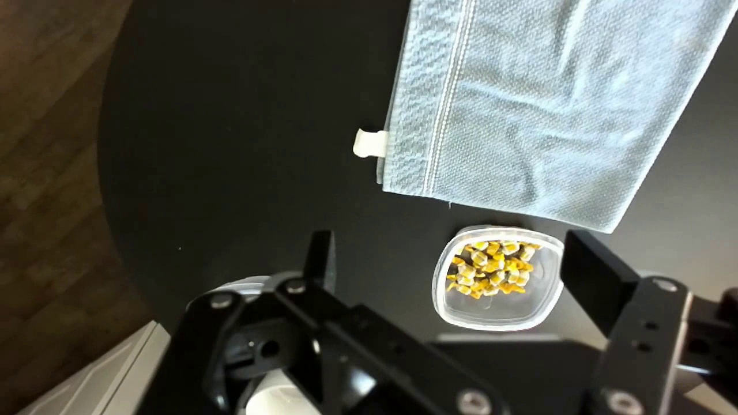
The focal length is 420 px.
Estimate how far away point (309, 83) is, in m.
0.503
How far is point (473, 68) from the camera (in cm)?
48.4
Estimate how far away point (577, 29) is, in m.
0.462
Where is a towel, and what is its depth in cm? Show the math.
Pixel: (544, 87)
Edge pixels: (399, 65), (678, 117)
Apparent size = √((678 - 399)² + (117 - 65)²) = 284 px
Actual size ≈ 34.1 cm
Depth = focal length × actual size / apparent size = 420 × 34.1 / 284 = 50.4 cm
